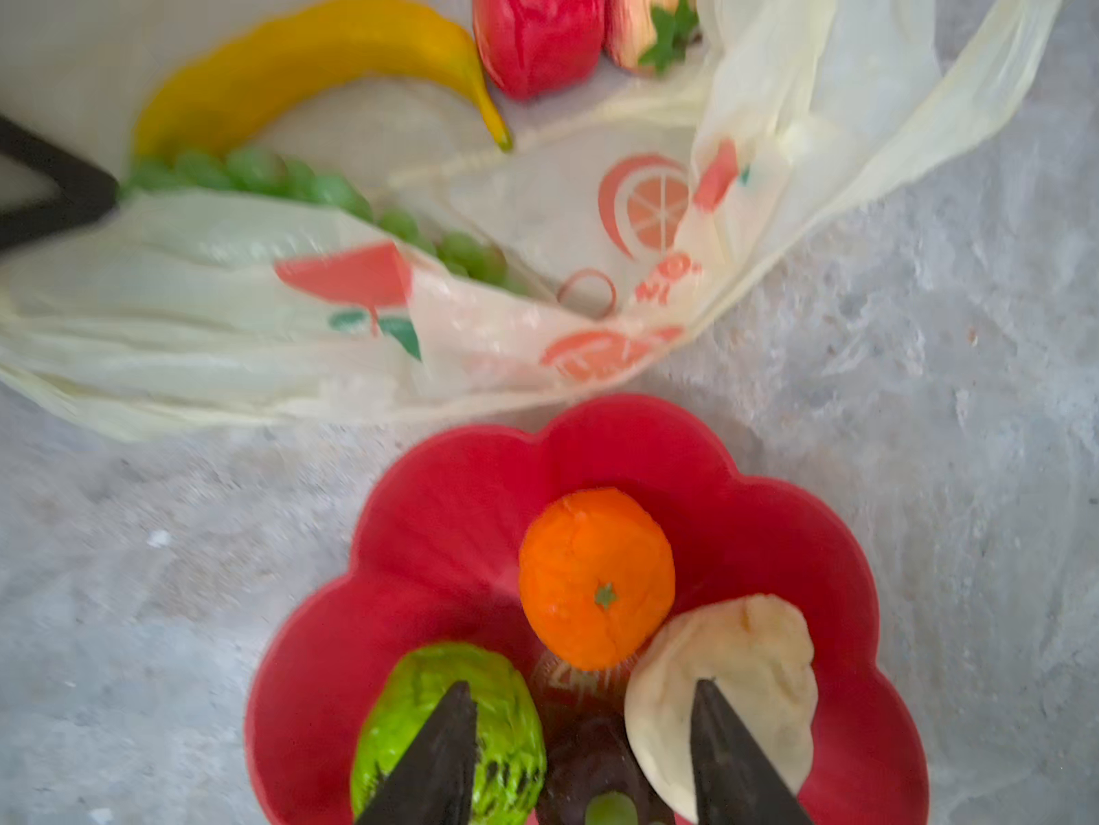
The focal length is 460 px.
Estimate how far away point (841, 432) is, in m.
0.255
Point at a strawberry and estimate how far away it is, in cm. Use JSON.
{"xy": [647, 31], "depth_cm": 25.2}
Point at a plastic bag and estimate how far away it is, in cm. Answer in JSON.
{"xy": [194, 322], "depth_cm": 17.5}
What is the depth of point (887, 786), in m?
0.184
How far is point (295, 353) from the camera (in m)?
0.183
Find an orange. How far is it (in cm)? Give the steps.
Pixel: (597, 578)
Endpoints: (536, 519), (652, 635)
Span in the image = sqrt((652 - 536)^2 + (635 - 519)^2) = 164 px
Actual span ≈ 6.3 cm
Distance from the camera = focal length * actual span / span in the image = 460 * 6.3 / 164 = 17.7 cm
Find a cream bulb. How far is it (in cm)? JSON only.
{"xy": [743, 657], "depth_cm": 16.6}
